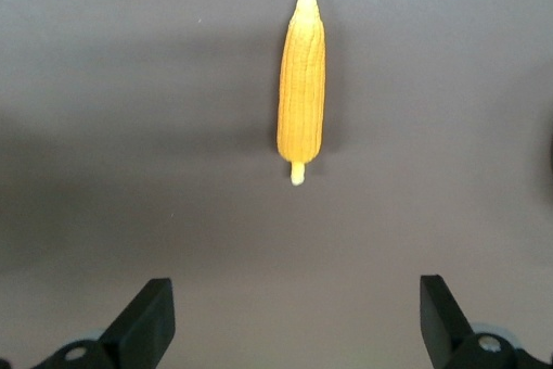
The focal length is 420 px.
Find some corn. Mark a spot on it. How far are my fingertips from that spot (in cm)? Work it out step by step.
Where the fingertips would meet: pixel (298, 281), depth ~ 16.4 cm
Corn: pixel (303, 72), depth ~ 43.0 cm
Forward = object depth - fingertip depth = 43.0 - 16.4 = 26.6 cm
Right of the fingertips ~ -1.2 cm
Down from the fingertips ~ -11.7 cm
Total distance = sqrt(forward**2 + right**2 + down**2) = sqrt(26.6**2 + (-1.2)**2 + (-11.7)**2) = 29.1 cm
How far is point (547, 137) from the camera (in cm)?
49.0
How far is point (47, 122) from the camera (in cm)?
48.6
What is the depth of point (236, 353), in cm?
58.8
